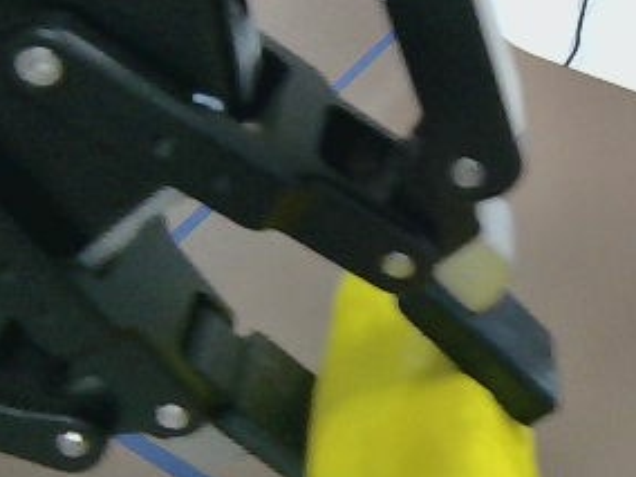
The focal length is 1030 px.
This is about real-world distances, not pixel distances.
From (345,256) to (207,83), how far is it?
0.042m

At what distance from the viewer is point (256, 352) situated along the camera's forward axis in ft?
0.803

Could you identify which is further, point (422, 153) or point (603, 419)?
point (603, 419)

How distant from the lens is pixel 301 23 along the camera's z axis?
0.805 metres

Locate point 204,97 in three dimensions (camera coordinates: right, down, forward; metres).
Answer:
(-0.018, -0.023, 0.171)

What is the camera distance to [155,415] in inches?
8.65

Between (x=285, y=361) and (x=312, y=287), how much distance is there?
371 millimetres

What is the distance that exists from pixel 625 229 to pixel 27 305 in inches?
19.51

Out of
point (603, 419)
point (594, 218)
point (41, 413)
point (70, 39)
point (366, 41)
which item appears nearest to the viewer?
point (70, 39)

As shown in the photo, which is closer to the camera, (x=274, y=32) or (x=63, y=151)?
(x=63, y=151)

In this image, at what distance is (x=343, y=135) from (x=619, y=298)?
442mm

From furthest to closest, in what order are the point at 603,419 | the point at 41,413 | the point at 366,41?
1. the point at 366,41
2. the point at 603,419
3. the point at 41,413

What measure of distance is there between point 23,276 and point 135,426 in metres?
0.046

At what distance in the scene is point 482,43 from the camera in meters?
0.162

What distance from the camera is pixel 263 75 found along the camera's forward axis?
180 millimetres

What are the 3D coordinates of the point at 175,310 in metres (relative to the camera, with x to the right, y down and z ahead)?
(-0.029, 0.015, 0.222)

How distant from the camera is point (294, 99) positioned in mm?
184

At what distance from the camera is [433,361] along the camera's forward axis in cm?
22.0

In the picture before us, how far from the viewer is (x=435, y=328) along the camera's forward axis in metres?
0.210

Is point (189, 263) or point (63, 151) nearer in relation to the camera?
point (63, 151)

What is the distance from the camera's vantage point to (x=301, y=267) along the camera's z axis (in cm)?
63.7

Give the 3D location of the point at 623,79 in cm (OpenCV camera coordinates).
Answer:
(26.9, -14.1, 88.6)

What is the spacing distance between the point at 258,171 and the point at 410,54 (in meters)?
0.032
